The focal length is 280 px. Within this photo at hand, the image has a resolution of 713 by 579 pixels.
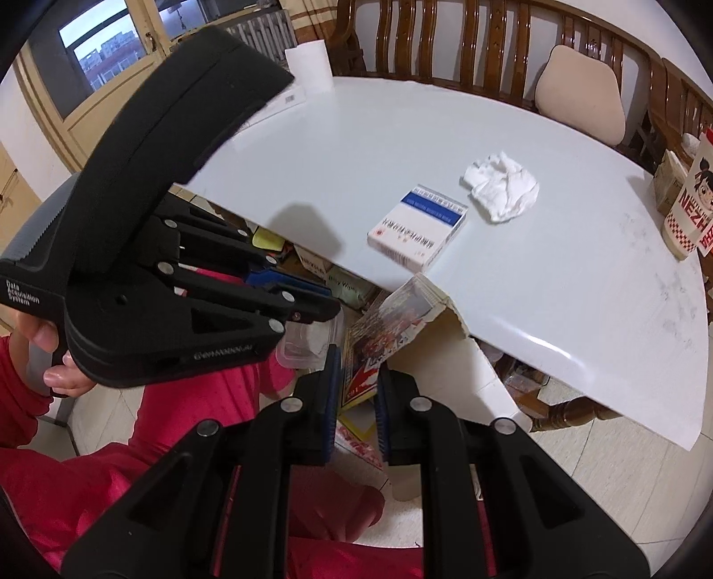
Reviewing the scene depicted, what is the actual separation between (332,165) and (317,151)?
5.0cm

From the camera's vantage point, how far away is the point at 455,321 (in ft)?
0.38

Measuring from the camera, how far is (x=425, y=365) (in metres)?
0.11

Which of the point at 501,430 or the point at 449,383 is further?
the point at 449,383

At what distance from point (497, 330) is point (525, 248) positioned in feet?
0.30

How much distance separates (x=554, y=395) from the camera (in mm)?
514

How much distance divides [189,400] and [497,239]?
389 mm

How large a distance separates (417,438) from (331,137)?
415mm

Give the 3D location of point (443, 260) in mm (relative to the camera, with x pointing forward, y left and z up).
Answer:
(235, -77, 23)

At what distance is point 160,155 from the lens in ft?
0.15

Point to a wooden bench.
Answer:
(468, 48)

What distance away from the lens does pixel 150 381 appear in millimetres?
61

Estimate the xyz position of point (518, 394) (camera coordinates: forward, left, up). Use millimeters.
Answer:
(448, -321, -218)

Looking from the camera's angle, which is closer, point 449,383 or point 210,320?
point 210,320

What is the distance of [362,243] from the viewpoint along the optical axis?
0.26m

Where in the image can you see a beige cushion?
(579, 98)

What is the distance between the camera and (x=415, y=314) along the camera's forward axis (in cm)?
11.2

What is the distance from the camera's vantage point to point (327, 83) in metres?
0.49

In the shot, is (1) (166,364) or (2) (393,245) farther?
(2) (393,245)
